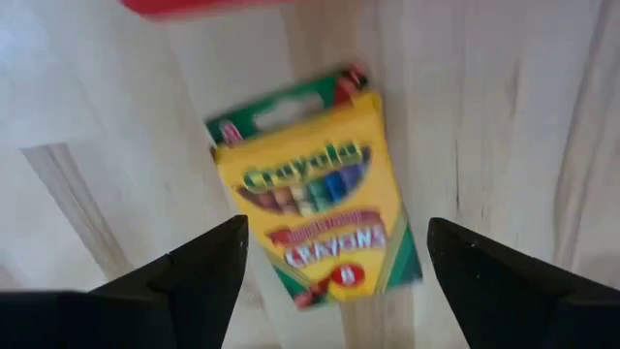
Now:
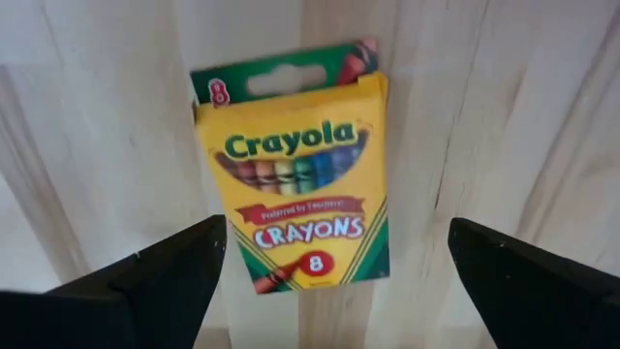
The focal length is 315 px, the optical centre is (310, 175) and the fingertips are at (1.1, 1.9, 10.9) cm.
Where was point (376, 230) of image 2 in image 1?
[399, 236]
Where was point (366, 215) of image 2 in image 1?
[386, 224]
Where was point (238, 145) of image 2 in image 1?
[255, 177]
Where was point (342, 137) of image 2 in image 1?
[347, 155]
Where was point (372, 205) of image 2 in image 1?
[389, 213]
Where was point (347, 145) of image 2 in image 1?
[353, 162]
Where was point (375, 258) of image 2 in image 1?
[405, 263]
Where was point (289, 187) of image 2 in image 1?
[308, 208]
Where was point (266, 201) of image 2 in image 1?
[290, 223]
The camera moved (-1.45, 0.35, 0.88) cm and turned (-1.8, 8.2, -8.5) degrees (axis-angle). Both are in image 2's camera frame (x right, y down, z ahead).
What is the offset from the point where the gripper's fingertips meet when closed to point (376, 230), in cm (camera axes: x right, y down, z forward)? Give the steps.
Match in image 1: (399, 236)
Lens distortion: small
With the camera's turn undone = (399, 236) rotated by (1.8, -8.2, 8.5) degrees = (343, 233)
Shift in x = 343 - 376 = -33 px
Pixels from centre = 343 - 310 = 33 px
Depth = (focal length * move right - pixels from centre * move ahead) / shift = (315 * (-1.45) - 33 * 0.88) / (-33) = (-456.75 - 29.04) / (-33) = -485.79 / (-33) = 14.7 cm
Right of the camera = (x - centre x) * depth / focal length = (376 - 310) * 14.7 / 315 = 3.1 cm
Down from the camera = (y - centre y) * depth / focal length = (230 - 175) * 14.7 / 315 = 2.6 cm
From the fingertips = (right, down, depth) - fingertips = (3.1, 2.6, 14.7) - (1.1, 1.9, 10.9) = (2.0, 0.7, 3.8) cm
Between the fingers? no
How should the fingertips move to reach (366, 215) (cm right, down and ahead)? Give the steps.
Match in image 1: (386, 224)
Lens distortion: small
With the camera's turn undone = (386, 224) rotated by (1.8, -8.2, 8.5) degrees = (332, 220)
Shift in x = 332 - 366 = -34 px
Pixels from centre = 332 - 310 = 22 px
Depth = (focal length * move right - pixels from centre * move ahead) / shift = (315 * (-1.45) - 22 * 0.88) / (-34) = (-456.75 - 19.36) / (-34) = -476.11 / (-34) = 14.0 cm
Right of the camera = (x - centre x) * depth / focal length = (366 - 310) * 14.0 / 315 = 2.5 cm
Down from the camera = (y - centre y) * depth / focal length = (215 - 175) * 14.0 / 315 = 1.8 cm
From the fingertips = (right, down, depth) - fingertips = (2.5, 1.8, 14.0) - (1.1, 1.9, 10.9) = (1.4, -0.1, 3.1) cm
Between the fingers? no
